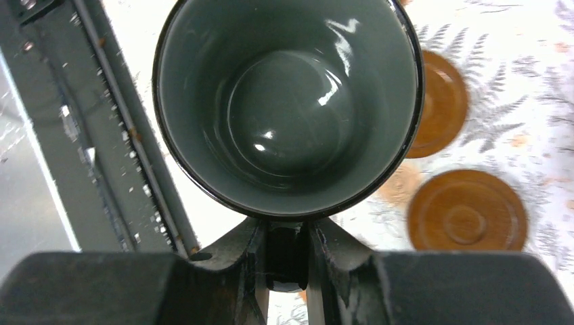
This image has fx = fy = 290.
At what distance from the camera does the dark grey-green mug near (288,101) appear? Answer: The camera is 5.6 in from the dark grey-green mug near (288,101).
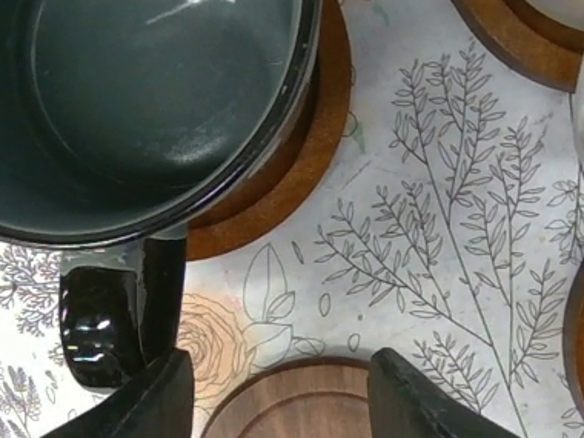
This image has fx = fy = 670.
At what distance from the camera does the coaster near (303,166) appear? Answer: The camera is 7.9 in from the coaster near (303,166).
